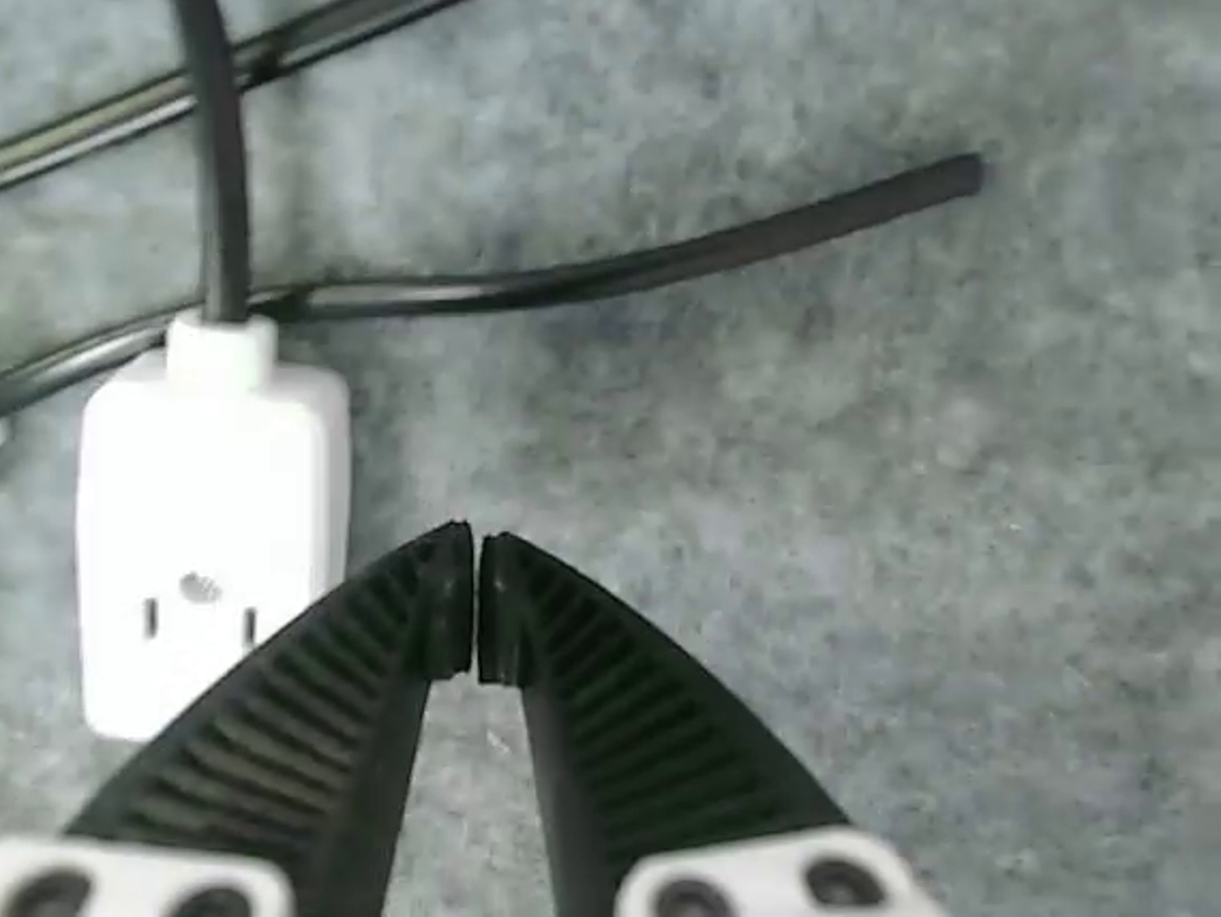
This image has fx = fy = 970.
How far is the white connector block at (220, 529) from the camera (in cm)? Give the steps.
Real size ≈ 3.3 cm
Edges: (79, 525), (346, 534)
Size in pixels = √((346 - 79)² + (534 - 525)²) = 267 px
Distance = focal length · real size / size in pixels = 970 · 3.3 / 267 = 12.0 cm
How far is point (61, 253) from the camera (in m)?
0.13
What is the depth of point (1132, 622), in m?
0.15
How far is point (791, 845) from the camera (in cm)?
7.6
